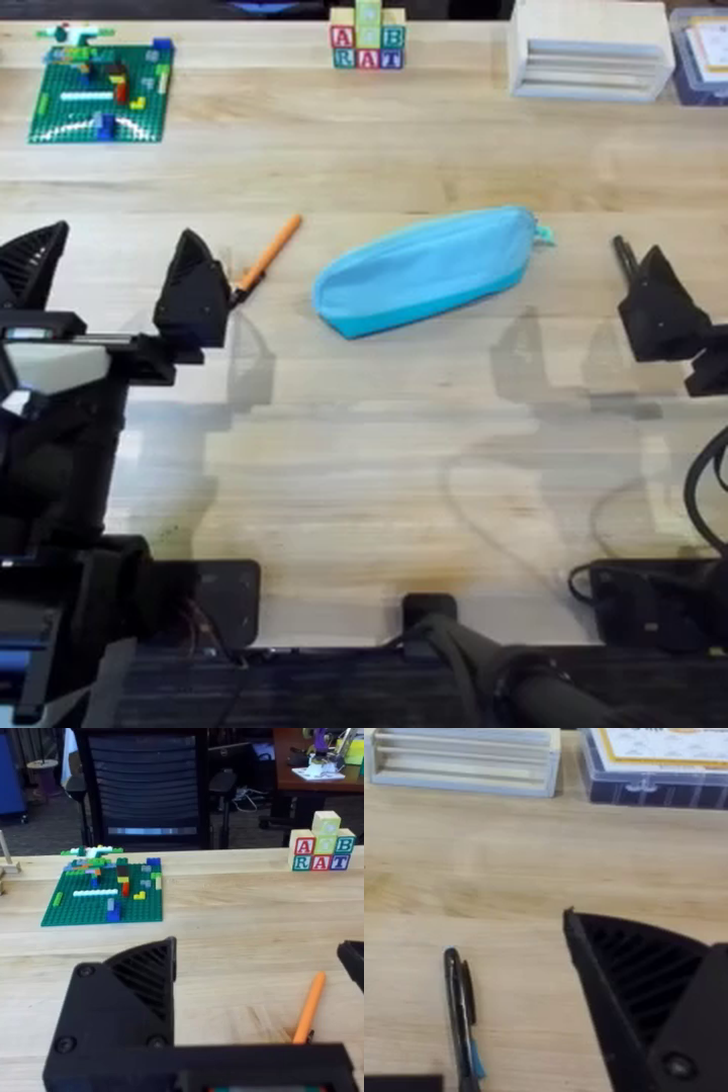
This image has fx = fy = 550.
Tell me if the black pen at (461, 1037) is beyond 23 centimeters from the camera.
yes

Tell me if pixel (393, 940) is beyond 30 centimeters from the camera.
yes

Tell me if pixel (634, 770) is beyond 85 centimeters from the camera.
no

